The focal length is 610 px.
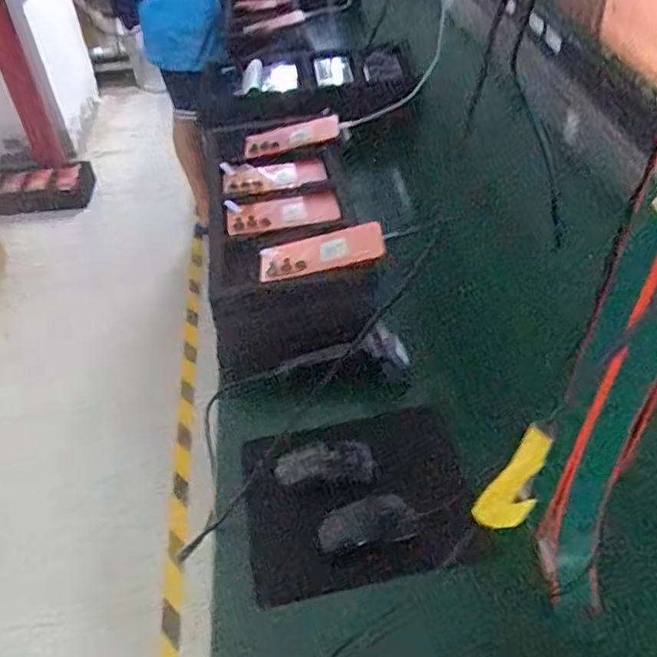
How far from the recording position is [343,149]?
1087 millimetres

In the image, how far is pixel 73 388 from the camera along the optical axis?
5.933 ft

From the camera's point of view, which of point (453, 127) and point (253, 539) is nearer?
point (253, 539)

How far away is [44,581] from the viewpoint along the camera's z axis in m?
1.38

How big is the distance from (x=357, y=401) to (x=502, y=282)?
0.769ft

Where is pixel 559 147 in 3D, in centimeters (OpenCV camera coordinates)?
(33.2, -26.0, 87.9)

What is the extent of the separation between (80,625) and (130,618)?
10.8 centimetres

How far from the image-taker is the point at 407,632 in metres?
0.60

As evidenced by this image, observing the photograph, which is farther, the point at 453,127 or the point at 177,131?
the point at 177,131

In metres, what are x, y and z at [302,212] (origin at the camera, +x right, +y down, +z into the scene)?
(-0.040, -0.174, 0.918)

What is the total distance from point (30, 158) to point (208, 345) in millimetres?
1364

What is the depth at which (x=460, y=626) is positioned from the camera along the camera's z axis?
59.6cm

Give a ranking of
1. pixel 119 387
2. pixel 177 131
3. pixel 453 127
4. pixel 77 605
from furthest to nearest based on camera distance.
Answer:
pixel 177 131
pixel 119 387
pixel 77 605
pixel 453 127

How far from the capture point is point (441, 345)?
2.529 ft

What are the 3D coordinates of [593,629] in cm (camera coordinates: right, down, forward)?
(25.3, 28.7, 58.2)

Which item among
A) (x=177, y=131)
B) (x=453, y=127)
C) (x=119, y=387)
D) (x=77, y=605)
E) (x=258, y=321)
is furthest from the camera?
(x=177, y=131)

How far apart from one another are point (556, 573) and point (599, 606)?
0.155 ft

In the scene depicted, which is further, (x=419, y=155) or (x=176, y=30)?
(x=176, y=30)

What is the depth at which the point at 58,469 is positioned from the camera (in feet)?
5.21

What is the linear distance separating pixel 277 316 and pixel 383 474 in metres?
0.26

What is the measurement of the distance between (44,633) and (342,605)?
994mm

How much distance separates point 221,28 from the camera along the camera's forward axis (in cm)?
182.5

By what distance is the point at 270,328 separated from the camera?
818 mm
